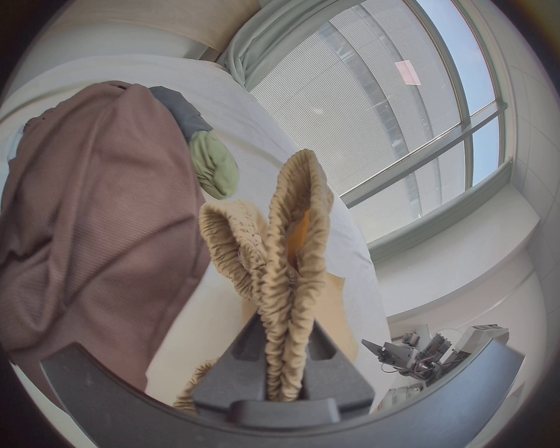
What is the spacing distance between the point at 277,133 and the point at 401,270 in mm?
2098

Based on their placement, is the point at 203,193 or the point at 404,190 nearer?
the point at 203,193

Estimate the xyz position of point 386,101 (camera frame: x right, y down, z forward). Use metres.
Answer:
(0.841, -0.965, 0.823)

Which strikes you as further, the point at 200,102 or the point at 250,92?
the point at 250,92

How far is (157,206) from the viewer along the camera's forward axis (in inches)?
4.95

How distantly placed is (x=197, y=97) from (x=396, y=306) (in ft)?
7.989

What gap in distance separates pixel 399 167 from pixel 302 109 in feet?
3.322

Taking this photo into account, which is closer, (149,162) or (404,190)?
(149,162)

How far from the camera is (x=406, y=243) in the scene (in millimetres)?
1559

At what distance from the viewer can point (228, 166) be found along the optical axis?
0.786 ft

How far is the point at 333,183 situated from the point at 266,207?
123.7cm

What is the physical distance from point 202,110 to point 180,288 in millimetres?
409

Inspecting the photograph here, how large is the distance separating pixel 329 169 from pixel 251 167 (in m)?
1.119

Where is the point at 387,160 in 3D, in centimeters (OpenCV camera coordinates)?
(100.4, -59.7, 116.1)

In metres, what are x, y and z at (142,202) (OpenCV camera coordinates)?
(-0.131, -0.021, 0.112)

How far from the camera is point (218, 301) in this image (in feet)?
0.558

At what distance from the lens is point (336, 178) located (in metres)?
1.348

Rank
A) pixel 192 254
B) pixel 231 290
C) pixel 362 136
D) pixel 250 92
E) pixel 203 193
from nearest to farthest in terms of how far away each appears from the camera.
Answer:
pixel 192 254, pixel 231 290, pixel 203 193, pixel 250 92, pixel 362 136

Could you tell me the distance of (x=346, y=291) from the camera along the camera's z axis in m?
0.466

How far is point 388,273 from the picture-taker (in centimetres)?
167.8

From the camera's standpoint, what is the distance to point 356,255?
79.3 centimetres

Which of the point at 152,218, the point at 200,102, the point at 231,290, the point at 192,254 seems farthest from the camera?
the point at 200,102

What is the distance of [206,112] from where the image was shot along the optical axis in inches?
12.41
